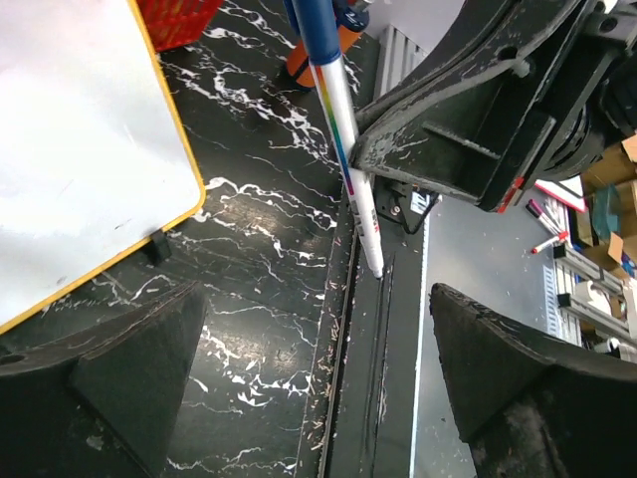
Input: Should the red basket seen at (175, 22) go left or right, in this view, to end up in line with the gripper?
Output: right
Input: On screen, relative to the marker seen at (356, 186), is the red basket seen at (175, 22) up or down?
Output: up
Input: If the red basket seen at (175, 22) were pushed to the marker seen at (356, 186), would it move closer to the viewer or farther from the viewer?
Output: closer
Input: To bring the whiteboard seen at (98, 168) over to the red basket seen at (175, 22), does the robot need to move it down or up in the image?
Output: up
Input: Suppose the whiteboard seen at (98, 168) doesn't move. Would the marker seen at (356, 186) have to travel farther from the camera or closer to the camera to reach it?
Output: farther
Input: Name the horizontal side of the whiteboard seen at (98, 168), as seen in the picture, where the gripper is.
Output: right
